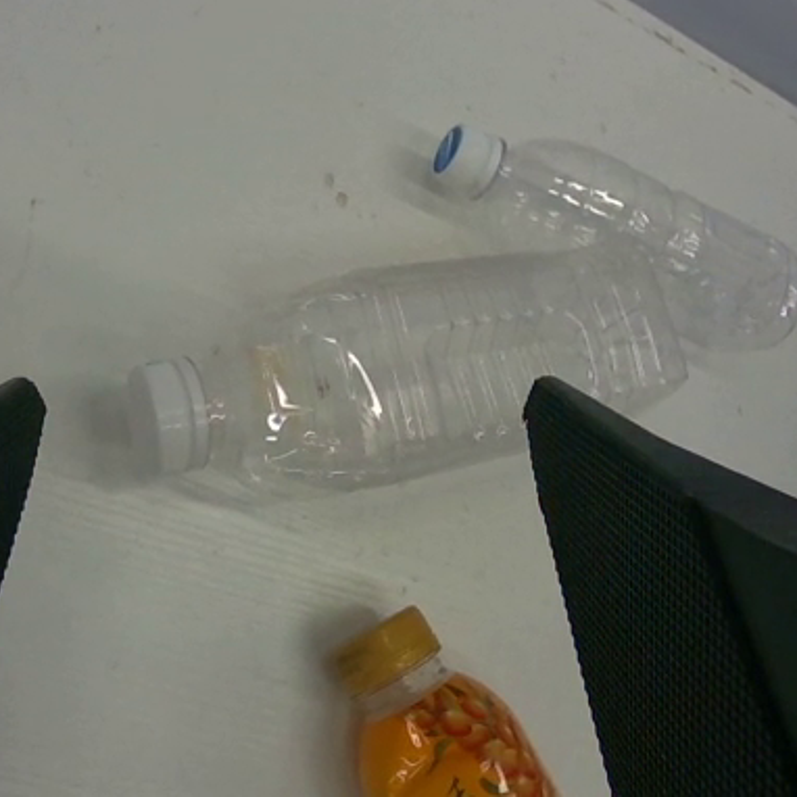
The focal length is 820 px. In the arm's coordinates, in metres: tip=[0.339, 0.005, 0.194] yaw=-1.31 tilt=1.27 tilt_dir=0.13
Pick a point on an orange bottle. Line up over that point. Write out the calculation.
Orange bottle: at (441, 735)
Where the gripper would land: (96, 541)
Gap right in the image ~ 0.117 m
Gap up in the image ~ -0.065 m
Image right, in the arm's axes = (cos(yaw), sin(yaw)) = (cos(-1.31), sin(-1.31)) = (0.258, -0.966)
Image up, in the arm's axes = (-sin(yaw), cos(yaw)) = (0.966, 0.258)
Move = gap right * image right + gap up * image up = 0.117 * (0.258, -0.966) + (-0.065) * (0.966, 0.258) = (-0.033, -0.130) m
Target = tip + move = (0.339, 0.005) + (-0.033, -0.130) = (0.306, -0.125) m
Length of the move = sqrt((-0.033)**2 + (-0.130)**2) = 0.134 m
Lined up to begin with (within 0.02 m)? 0.134 >= 0.02, so no
